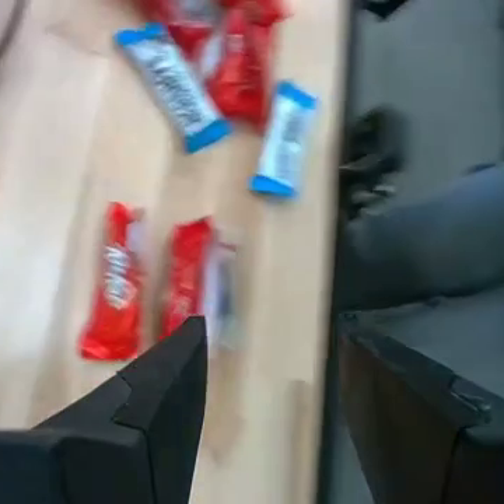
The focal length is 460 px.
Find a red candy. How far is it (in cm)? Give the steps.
Position in the image: (109, 340)
Endpoints: (108, 358), (117, 203)
Apparent span = √((117 − 108)² + (358 − 203)²) = 155 px
Real span ≈ 8.9 cm
Distance from the camera = focal length × real span ÷ apparent span = 460 × 8.9 ÷ 155 = 26.4 cm
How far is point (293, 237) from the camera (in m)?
0.335
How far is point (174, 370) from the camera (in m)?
0.076
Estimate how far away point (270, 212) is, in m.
0.329
